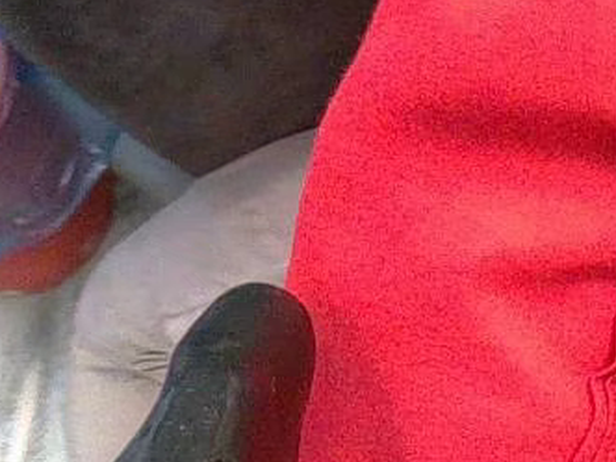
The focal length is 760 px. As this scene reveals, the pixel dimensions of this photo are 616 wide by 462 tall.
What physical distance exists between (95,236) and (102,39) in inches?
14.13

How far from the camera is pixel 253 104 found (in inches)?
21.43

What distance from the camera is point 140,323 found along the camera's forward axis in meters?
0.598

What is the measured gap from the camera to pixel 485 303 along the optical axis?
9.4 centimetres

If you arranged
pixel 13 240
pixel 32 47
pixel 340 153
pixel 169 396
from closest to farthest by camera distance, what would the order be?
1. pixel 169 396
2. pixel 340 153
3. pixel 32 47
4. pixel 13 240

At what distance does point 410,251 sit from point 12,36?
36.6 cm

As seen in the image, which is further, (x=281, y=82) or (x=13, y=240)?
(x=13, y=240)

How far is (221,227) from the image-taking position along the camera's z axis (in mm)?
559

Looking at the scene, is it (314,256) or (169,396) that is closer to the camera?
(169,396)

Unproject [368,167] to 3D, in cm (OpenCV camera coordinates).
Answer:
(0.8, -0.8, 10.2)

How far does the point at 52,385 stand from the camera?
743 millimetres

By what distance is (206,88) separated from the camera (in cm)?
50.0

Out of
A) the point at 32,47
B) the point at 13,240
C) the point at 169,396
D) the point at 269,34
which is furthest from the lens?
the point at 13,240

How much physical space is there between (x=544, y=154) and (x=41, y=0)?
1.102 ft

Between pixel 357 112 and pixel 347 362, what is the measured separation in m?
0.034

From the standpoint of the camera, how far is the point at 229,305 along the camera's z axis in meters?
0.101

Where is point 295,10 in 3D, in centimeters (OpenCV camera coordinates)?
(-0.6, -13.2, 47.4)

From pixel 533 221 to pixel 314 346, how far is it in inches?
1.37

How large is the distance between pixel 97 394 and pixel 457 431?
61.3 centimetres

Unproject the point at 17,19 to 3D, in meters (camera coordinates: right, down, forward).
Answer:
(-0.135, -0.099, 0.392)

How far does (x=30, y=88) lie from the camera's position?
0.574 metres

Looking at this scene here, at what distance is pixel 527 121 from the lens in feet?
0.298

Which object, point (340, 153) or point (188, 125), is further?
point (188, 125)
